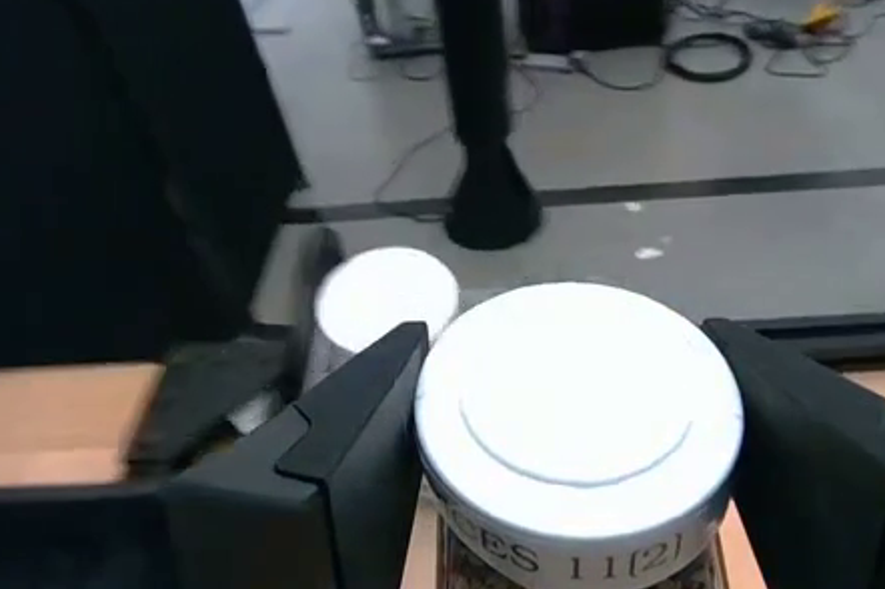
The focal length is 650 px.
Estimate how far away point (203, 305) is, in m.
1.305
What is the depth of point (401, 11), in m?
2.622
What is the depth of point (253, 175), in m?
1.519
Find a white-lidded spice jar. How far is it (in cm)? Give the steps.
Location: (575, 415)
Opposite edges: (419, 439), (741, 439)
Size in pixels = 741 - 419 = 322 px
Physical size: about 4.1 cm
Distance from the camera = focal length * physical size / size in pixels = 650 * 4.1 / 322 = 8.3 cm
